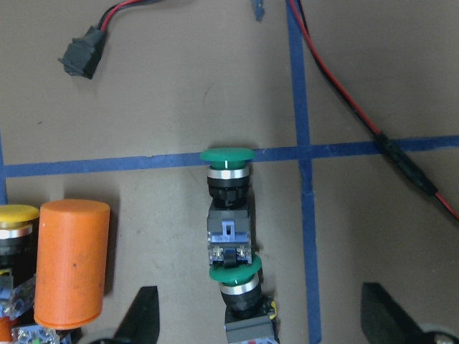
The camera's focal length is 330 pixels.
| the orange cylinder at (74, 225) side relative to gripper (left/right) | Left |
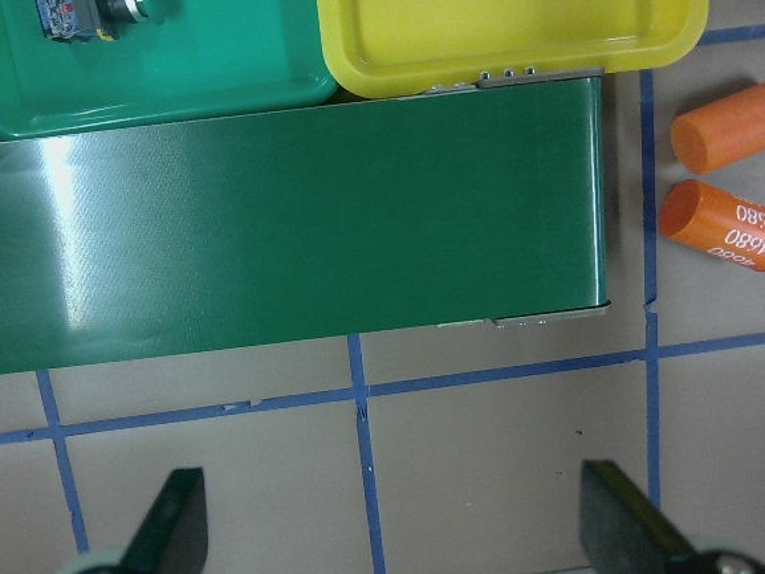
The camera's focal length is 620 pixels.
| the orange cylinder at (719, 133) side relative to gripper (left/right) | Right |
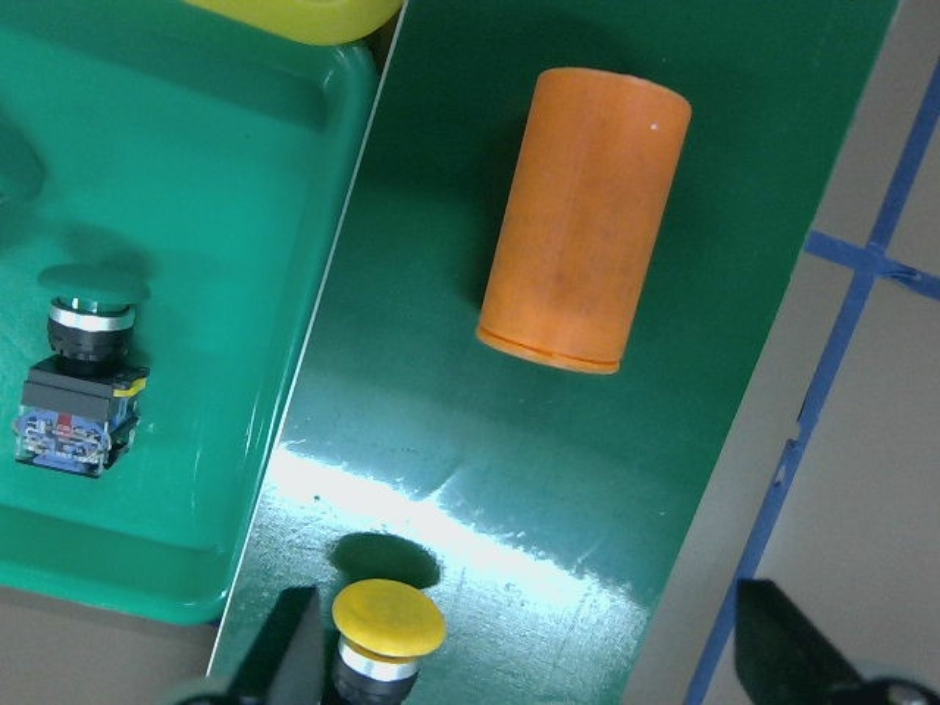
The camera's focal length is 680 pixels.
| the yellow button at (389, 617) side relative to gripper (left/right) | Left |
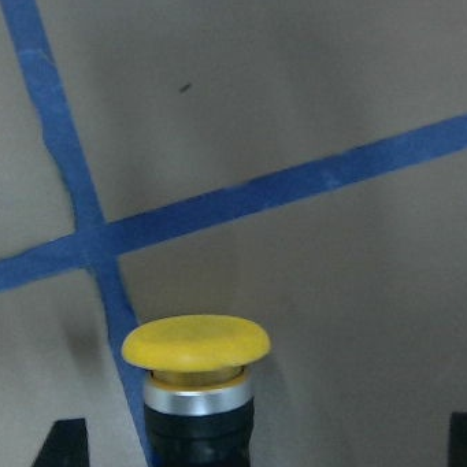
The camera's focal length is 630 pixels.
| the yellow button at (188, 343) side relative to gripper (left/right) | Left |
